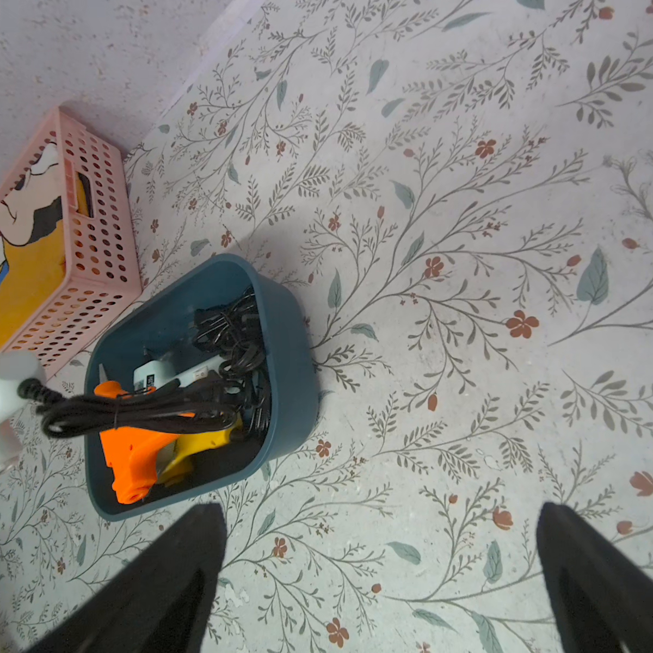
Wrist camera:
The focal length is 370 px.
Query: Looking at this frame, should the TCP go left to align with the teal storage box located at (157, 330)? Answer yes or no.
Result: Yes
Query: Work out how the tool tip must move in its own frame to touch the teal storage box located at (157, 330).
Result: Left: 228 millimetres; down: 86 millimetres; forward: 262 millimetres
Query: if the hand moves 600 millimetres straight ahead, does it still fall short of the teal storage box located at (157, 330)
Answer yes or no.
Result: No
